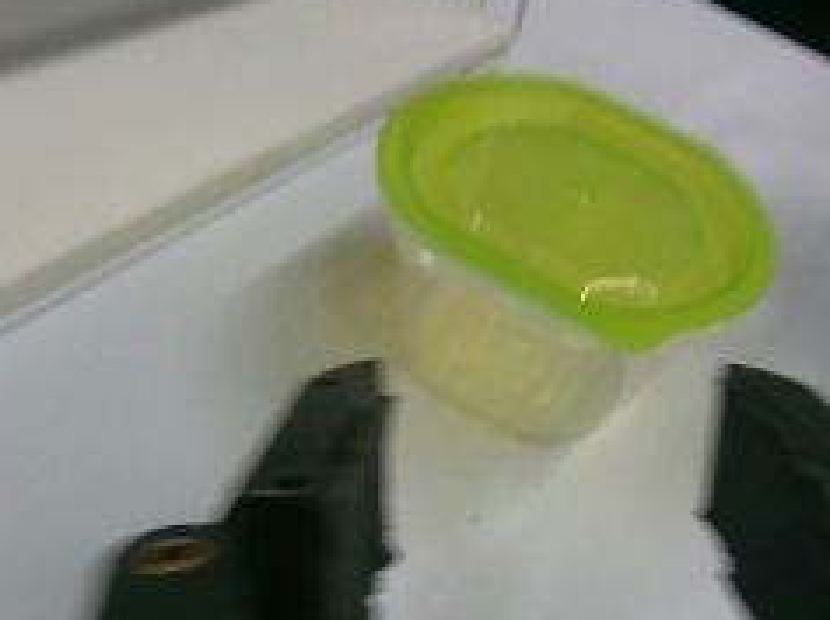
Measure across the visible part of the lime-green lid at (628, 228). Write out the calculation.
Actual span ≈ 10.1 cm
Opposite edges: (398, 106), (754, 296)
Apparent span = sqrt((754 - 398)^2 + (296 - 106)^2) = 404 px
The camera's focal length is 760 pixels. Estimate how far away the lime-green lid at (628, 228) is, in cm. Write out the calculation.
Distance = focal length * actual span / apparent span = 760 * 10.1 / 404 = 19.0 cm
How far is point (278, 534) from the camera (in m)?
0.074
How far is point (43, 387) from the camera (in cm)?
18.8
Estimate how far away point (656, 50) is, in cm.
42.3
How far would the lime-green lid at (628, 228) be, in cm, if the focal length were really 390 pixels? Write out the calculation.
Distance = focal length * actual span / apparent span = 390 * 10.1 / 404 = 9.8 cm
